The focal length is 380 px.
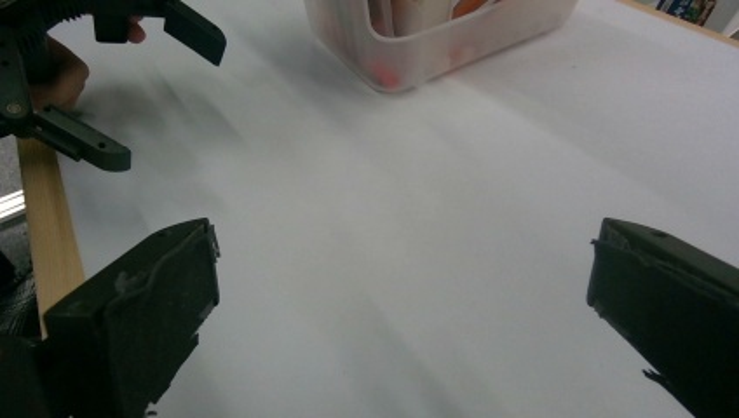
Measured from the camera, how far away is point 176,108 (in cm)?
28.6

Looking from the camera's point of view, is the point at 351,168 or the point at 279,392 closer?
the point at 279,392

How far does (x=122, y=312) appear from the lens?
2.27 inches

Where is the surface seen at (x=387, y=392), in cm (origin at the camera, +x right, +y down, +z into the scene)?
(0.8, 8.1, 16.5)

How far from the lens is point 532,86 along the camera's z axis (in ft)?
0.965

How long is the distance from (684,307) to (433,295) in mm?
132

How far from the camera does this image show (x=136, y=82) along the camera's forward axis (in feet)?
1.009

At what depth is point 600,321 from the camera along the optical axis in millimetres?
181

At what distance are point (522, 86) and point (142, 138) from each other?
0.936ft

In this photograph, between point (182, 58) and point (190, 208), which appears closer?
point (190, 208)

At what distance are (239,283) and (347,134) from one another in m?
0.124

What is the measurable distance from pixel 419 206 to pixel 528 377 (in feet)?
0.345

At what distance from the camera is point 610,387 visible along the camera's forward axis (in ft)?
0.533

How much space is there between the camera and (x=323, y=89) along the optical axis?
0.296 meters

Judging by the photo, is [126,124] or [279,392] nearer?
[279,392]

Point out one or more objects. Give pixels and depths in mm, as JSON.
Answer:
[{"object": "bin", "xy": [436, 40], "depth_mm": 261}]

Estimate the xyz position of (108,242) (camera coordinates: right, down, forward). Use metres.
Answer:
(-0.148, 0.020, 0.215)

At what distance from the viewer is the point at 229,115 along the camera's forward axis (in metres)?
0.280
